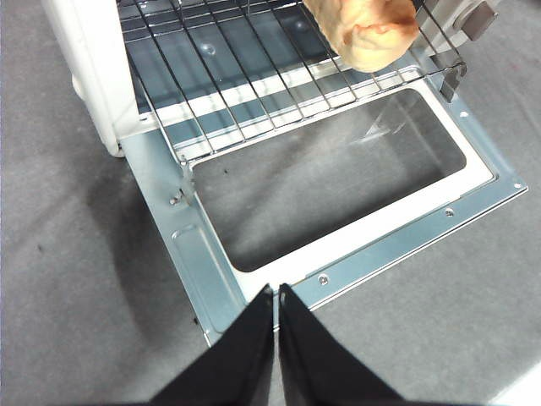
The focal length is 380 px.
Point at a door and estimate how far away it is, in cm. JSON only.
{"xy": [202, 271], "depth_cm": 24.5}
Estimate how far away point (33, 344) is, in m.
0.249
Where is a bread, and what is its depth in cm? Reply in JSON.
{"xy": [364, 30], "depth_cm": 26.3}
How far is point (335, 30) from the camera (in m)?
0.279
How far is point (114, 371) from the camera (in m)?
0.252
